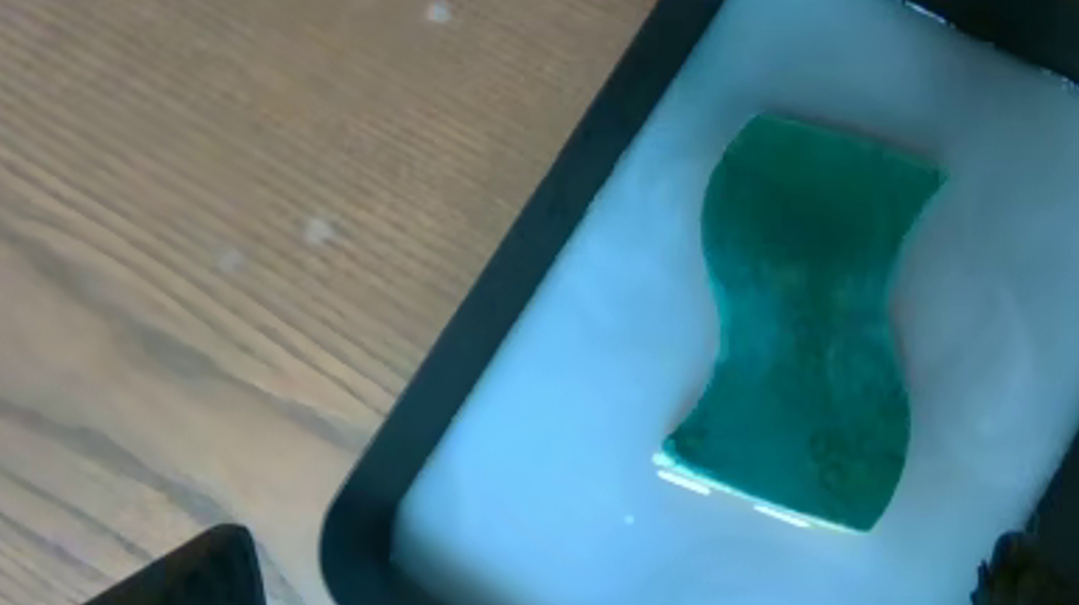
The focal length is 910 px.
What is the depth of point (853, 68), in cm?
31.0
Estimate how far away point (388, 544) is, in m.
0.291
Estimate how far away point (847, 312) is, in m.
0.270
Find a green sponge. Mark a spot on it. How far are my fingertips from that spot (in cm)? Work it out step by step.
Where the fingertips would meet: pixel (613, 578), depth: about 9.5 cm
Green sponge: pixel (808, 323), depth: about 26.9 cm
Ahead = object depth - fingertip depth = 26.9 - 9.5 = 17.4 cm
Right of the fingertips: about 5.6 cm
Down from the fingertips: about -1.4 cm
Distance = sqrt(ahead^2 + right^2 + down^2) = sqrt(17.4^2 + 5.6^2 + (-1.4)^2) = 18.3 cm
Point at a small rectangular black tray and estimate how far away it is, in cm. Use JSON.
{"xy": [418, 508], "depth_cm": 29.4}
